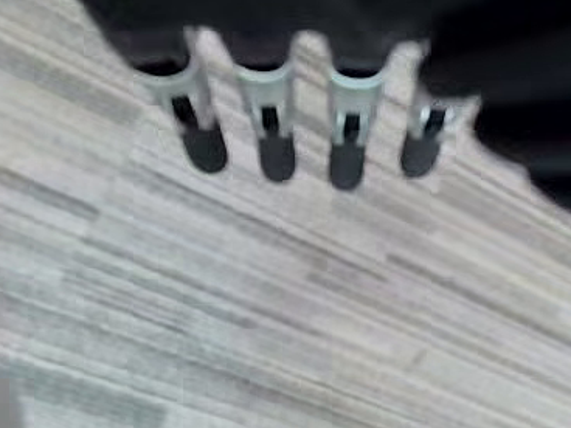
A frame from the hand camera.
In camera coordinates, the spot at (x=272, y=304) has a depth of 57.9 centimeters.
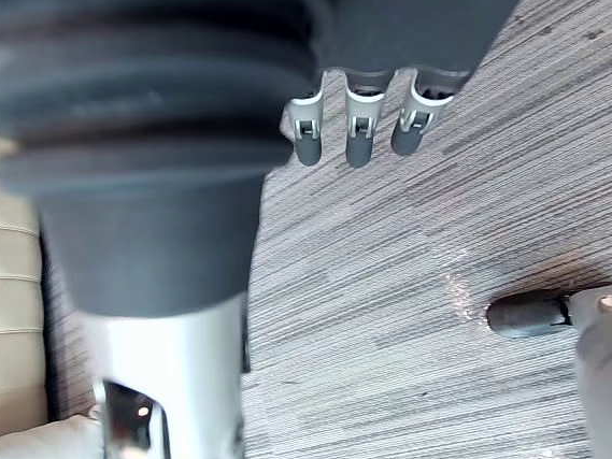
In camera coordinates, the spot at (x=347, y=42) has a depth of 6.0 centimeters.
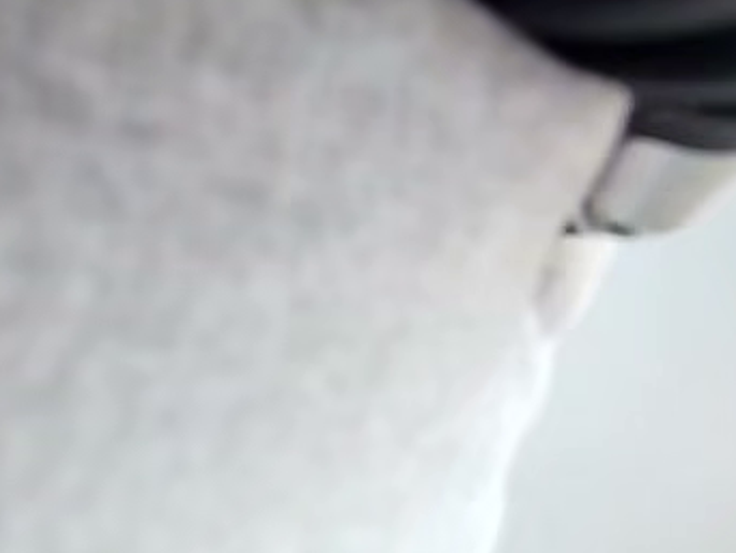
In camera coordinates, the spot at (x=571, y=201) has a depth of 7.9 centimeters.
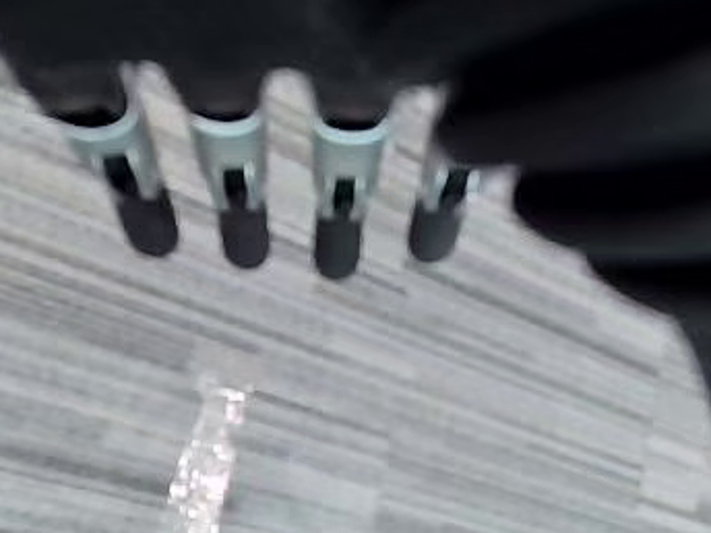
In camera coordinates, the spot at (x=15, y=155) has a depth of 57.1 centimeters.
